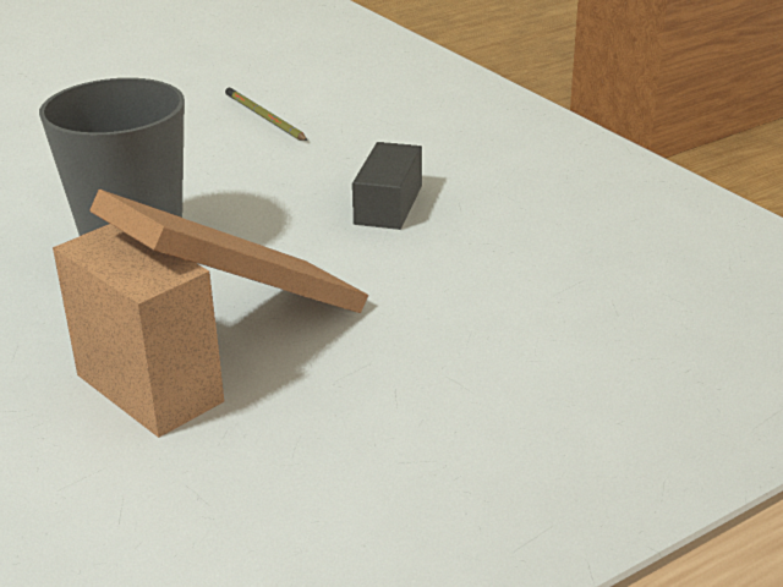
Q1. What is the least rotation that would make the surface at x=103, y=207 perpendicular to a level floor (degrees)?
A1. approximately 37°

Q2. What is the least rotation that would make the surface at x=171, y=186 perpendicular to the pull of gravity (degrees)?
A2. approximately 83°

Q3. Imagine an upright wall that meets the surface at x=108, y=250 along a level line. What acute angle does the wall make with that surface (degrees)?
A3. approximately 90°

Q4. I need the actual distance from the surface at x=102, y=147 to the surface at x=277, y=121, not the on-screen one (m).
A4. approximately 0.266 metres

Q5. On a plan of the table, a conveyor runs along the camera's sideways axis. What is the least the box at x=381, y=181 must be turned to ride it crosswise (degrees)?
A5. approximately 14°

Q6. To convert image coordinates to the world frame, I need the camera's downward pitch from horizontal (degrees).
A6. approximately 32°

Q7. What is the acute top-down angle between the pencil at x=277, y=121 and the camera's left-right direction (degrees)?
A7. approximately 54°

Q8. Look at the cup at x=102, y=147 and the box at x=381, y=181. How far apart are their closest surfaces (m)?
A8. approximately 0.111 metres

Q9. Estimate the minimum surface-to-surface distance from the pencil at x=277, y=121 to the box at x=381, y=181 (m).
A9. approximately 0.085 metres

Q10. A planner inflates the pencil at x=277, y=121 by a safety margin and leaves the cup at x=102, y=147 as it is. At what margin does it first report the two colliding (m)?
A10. approximately 0.161 metres

